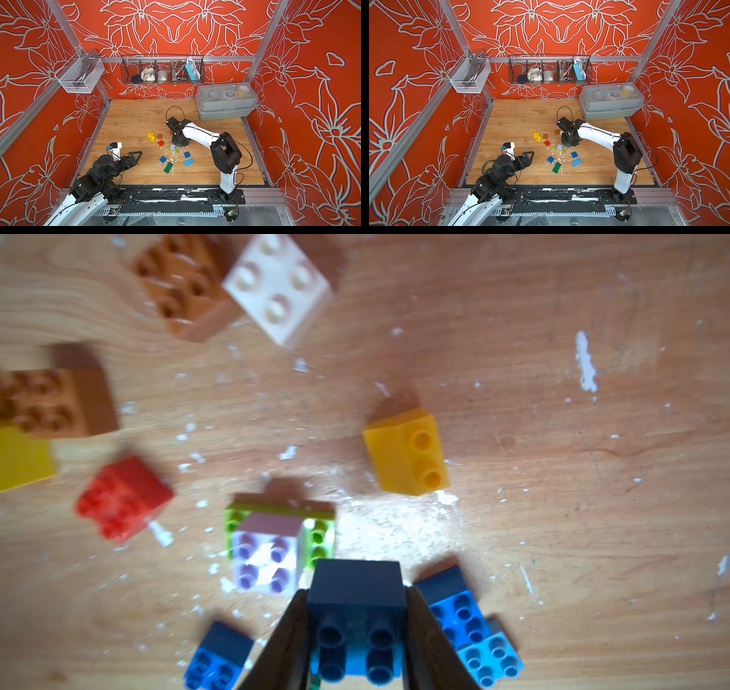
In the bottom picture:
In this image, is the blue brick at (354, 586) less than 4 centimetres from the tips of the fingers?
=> yes
